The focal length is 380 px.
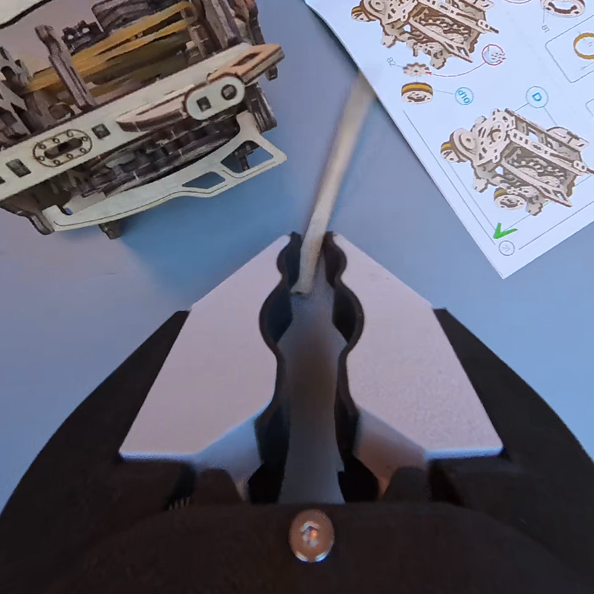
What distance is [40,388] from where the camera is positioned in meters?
0.15

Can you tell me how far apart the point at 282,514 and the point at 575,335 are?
0.14 meters

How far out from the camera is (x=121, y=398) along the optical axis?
7.7 cm

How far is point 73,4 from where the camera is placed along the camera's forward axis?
6.80 inches

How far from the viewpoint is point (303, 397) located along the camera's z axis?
0.15 meters

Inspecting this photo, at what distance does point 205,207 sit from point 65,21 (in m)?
0.11

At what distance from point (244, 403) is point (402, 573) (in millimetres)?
37

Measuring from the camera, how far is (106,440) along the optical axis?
70mm

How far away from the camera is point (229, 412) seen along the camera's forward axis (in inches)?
2.88

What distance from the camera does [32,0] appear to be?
0.10 metres

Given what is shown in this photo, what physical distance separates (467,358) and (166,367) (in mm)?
63

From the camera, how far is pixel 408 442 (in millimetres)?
66

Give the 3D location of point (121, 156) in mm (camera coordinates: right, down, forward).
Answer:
(-50, -41, 111)

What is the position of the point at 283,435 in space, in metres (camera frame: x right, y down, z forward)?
(-0.002, 0.029, 0.084)

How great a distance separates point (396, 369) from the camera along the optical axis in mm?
79

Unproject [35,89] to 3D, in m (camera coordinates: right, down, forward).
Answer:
(-0.074, -0.060, 0.110)
